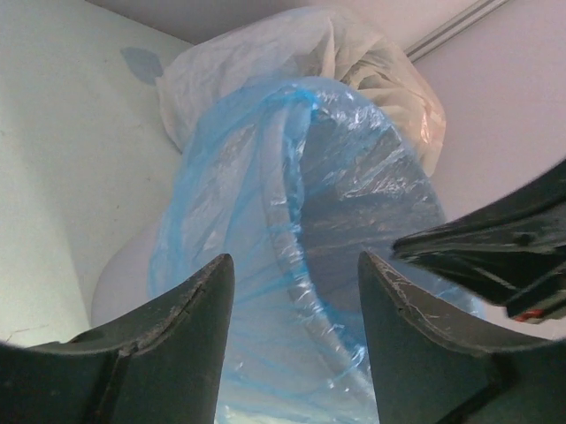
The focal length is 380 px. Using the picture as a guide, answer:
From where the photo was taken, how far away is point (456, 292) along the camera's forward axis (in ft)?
0.97

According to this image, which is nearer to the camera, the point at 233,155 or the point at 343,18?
the point at 233,155

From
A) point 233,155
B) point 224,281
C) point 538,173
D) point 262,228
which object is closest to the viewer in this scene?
point 224,281

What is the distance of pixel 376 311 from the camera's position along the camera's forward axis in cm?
11.1

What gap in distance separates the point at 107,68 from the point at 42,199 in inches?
7.78

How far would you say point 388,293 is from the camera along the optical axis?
97 millimetres

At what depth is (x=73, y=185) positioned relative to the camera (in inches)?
15.31

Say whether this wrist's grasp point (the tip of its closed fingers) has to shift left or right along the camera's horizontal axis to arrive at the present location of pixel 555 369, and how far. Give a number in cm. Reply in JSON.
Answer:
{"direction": "right", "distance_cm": 2.4}

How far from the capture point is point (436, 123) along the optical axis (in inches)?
21.83

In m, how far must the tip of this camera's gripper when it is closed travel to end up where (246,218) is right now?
0.05

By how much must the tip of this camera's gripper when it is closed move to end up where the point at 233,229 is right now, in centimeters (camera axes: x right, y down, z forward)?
(-2.9, -1.0, 4.4)

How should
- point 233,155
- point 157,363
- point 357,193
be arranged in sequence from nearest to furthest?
point 157,363, point 233,155, point 357,193

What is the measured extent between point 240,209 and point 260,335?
6.2 cm

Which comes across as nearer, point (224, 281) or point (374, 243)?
point (224, 281)

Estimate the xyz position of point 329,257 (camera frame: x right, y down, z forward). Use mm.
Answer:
(44, 43, 360)

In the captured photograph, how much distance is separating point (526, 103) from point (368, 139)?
615 mm

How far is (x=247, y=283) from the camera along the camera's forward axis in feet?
0.61

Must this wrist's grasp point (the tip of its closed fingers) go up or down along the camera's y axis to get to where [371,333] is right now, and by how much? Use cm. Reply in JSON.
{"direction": "down", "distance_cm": 2.0}

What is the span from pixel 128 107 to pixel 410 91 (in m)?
0.36

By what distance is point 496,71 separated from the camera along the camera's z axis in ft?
2.50

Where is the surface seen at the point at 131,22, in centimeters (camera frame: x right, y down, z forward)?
(-20.8, -26.1, 52.8)

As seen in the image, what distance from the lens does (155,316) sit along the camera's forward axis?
0.278 feet

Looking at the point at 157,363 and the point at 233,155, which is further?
the point at 233,155

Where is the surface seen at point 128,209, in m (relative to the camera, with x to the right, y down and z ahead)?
(-0.169, -0.002, 0.423)

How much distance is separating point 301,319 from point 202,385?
79 mm

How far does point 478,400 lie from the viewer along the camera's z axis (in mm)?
54

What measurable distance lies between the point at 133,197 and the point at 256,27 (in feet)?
0.76
